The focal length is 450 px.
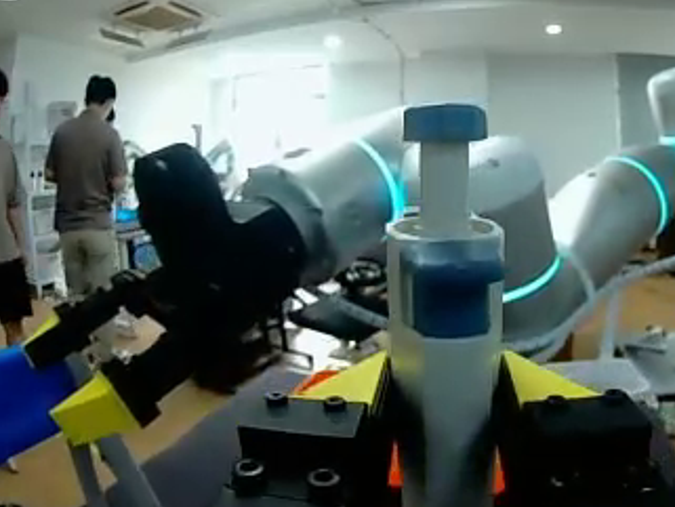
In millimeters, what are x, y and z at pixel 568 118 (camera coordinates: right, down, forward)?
(2640, -1532, 4480)

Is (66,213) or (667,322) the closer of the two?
(66,213)

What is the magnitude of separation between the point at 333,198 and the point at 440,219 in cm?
21.2

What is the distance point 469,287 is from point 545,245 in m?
0.224

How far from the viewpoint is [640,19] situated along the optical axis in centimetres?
292.9

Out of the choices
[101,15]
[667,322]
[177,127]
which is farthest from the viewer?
[177,127]

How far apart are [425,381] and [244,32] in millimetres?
4674

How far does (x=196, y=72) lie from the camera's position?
18.750 feet

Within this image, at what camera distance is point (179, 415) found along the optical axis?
79.16 inches

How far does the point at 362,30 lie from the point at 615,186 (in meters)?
4.267

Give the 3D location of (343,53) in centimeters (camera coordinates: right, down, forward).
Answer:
(0.5, -234.7, 494.2)

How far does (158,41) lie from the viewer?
4.351m

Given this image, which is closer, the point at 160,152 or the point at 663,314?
the point at 160,152

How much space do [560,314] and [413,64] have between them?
528.7 cm

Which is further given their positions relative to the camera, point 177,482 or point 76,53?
point 76,53

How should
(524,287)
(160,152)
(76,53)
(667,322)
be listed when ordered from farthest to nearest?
(76,53)
(667,322)
(524,287)
(160,152)

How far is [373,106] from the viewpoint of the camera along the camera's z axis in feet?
17.311

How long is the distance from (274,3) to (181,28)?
111.4 cm

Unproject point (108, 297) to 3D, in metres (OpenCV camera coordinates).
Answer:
(-0.154, 0.033, 0.270)

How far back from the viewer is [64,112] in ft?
12.777

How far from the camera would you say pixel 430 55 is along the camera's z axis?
4.895 m

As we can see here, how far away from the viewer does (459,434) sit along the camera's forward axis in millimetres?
92

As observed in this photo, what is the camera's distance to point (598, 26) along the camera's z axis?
10.937 ft
